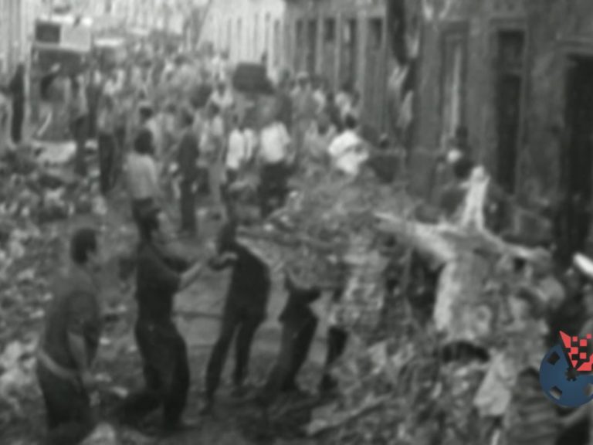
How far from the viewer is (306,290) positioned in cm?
960

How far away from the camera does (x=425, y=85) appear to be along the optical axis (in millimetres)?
20590

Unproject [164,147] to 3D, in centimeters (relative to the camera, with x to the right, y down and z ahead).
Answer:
(-200, -113, 1878)

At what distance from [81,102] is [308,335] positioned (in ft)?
37.9

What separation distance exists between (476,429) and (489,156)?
387 inches

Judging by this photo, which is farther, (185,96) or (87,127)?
(185,96)

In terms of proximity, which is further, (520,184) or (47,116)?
(47,116)

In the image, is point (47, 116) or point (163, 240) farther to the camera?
point (47, 116)

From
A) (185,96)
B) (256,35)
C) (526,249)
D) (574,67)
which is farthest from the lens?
(256,35)

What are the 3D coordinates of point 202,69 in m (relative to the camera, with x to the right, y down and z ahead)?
(-2.82, -4.61, 37.38)

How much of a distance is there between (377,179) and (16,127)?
10781 mm

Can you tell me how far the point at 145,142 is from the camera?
508 inches

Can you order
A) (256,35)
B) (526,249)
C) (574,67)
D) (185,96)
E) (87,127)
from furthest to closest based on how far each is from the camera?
1. (256,35)
2. (185,96)
3. (87,127)
4. (574,67)
5. (526,249)

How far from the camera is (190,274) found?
29.5ft

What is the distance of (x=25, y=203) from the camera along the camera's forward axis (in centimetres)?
1809

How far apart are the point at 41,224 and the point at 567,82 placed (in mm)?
7260

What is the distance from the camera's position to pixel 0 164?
69.8ft

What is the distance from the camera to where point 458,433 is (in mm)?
7628

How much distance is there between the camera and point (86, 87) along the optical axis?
2199 cm

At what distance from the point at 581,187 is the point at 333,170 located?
11.0 feet

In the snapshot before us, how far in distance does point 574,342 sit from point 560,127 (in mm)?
8987

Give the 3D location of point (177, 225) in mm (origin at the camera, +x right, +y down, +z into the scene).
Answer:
(-1678, 49, 17464)

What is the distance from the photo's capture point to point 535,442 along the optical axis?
21.8 ft
